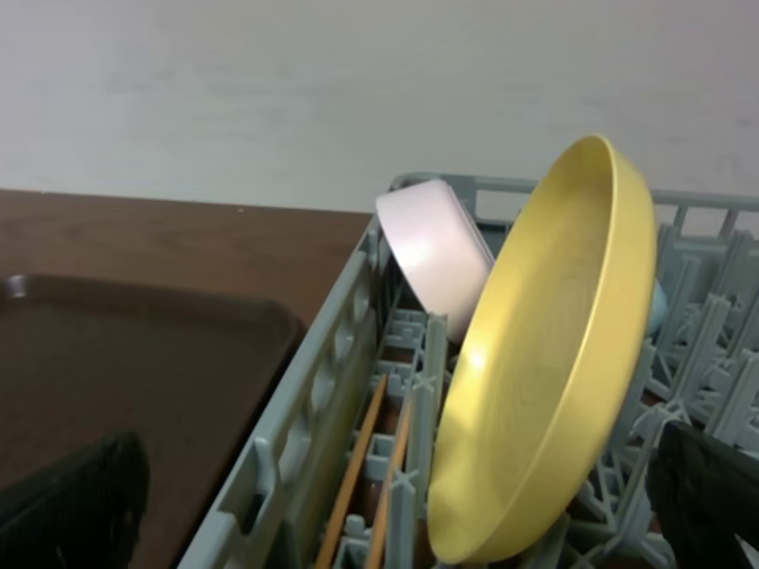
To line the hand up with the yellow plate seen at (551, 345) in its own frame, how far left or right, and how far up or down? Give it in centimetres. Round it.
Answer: It's 8 centimetres right and 6 centimetres down.
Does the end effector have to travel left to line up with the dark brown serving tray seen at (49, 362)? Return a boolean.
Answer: true
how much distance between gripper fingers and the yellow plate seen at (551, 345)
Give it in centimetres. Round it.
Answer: I estimate 17 centimetres.
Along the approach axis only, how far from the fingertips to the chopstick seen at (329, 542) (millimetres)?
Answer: About 97 millimetres, forward only.
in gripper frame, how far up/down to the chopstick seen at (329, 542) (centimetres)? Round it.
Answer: Move the gripper 14 centimetres down.
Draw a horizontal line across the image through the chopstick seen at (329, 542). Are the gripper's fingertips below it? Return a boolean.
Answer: False.
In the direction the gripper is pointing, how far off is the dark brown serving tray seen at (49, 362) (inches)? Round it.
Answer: It's 10 inches.
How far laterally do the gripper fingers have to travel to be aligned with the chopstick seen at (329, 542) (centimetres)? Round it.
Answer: 3 centimetres left, more or less.
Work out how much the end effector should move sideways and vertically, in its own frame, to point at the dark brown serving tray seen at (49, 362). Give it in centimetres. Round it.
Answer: You'd move 25 centimetres left and 14 centimetres down.
